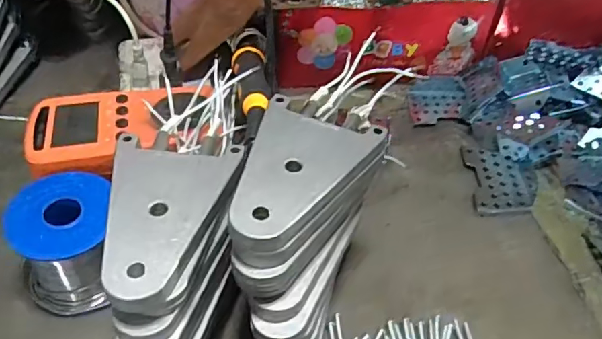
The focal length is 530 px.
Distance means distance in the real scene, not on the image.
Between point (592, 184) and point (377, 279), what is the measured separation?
0.659ft

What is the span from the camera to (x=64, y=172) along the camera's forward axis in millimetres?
328

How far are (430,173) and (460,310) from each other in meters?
0.124

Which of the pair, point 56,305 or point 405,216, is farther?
point 405,216

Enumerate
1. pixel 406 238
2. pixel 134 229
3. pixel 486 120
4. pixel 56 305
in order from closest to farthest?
pixel 134 229
pixel 56 305
pixel 406 238
pixel 486 120

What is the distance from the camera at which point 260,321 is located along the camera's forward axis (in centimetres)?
27.1

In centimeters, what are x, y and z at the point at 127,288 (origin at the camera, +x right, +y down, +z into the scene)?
(-7.4, 5.1, 22.8)

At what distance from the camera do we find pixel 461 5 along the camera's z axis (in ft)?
1.585

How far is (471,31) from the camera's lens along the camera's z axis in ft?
1.628

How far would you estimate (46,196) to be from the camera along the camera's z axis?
1.017ft

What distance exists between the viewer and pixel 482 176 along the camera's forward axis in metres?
0.431

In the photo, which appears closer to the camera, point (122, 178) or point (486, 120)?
point (122, 178)

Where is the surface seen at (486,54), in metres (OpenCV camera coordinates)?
(0.181, -0.112, 0.517)

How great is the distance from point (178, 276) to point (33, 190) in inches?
5.05

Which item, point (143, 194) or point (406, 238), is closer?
point (143, 194)

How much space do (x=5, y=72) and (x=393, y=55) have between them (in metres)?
0.343

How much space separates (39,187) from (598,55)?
47.1 centimetres

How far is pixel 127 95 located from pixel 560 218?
1.102 ft

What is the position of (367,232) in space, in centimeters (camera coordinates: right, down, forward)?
(4.9, 4.6, 38.9)

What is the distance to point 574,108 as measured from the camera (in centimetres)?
49.7

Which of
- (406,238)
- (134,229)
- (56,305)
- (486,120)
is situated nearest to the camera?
(134,229)

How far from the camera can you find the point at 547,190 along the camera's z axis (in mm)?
431

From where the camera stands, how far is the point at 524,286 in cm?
36.4
